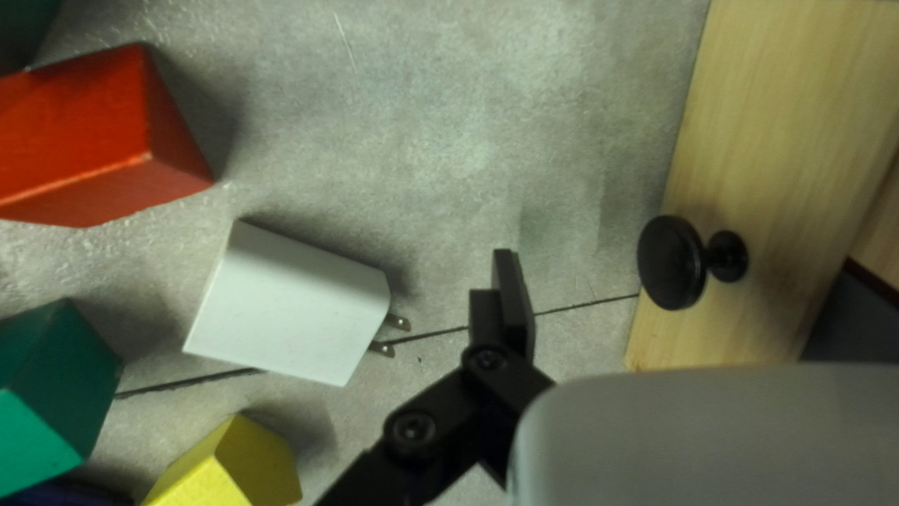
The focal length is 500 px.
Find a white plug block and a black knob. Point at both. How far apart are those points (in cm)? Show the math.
White plug block: pixel (291, 304), depth ~ 15.0 cm
Black knob: pixel (671, 262), depth ~ 16.5 cm
Gap in the image plane ~ 12.1 cm
Depth gap = 16.5 - 15.0 = 1.5 cm
Straight-line distance = sqrt(gap in the image plane**2 + depth gap**2) = sqrt(12.1**2 + 1.5**2) = 12.2 cm
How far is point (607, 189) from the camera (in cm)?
19.1
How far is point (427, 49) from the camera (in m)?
0.15
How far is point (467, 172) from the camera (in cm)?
17.2
